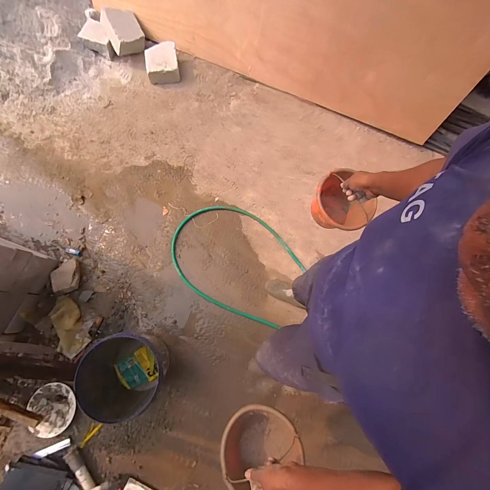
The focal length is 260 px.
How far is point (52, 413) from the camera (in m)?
1.244
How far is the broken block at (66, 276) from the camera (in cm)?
140.7
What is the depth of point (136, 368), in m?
1.306
